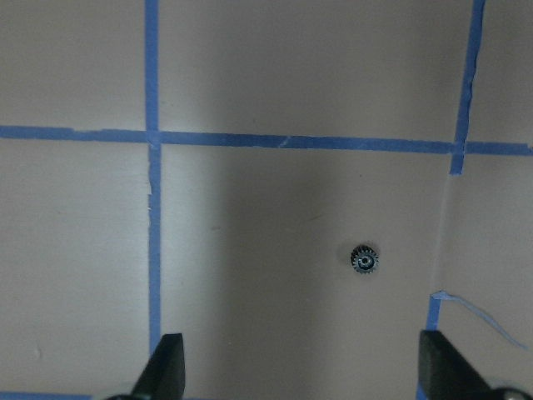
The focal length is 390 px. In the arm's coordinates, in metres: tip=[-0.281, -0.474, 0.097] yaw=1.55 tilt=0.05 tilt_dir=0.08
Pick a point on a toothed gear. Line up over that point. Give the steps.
Toothed gear: pixel (365, 260)
Where the gripper would land: (284, 240)
Gap right in the image ≈ 0.066 m
Gap up in the image ≈ -0.019 m
Image right, in the arm's axes = (cos(yaw), sin(yaw)) = (cos(1.55), sin(1.55)) = (0.021, 1.000)
Image up, in the arm's axes = (-sin(yaw), cos(yaw)) = (-1.000, 0.021)
Move = gap right × image right + gap up × image up = 0.066 × (0.021, 1.000) + (-0.019) × (-1.000, 0.021) = (0.020, 0.066) m
Goal = tip + move = (-0.281, -0.474) + (0.020, 0.066) = (-0.261, -0.408) m
Distance to move = √(0.020² + 0.066²) = 0.069 m
Lined up already (within 0.02 m)? 0.069 ≥ 0.02, so no
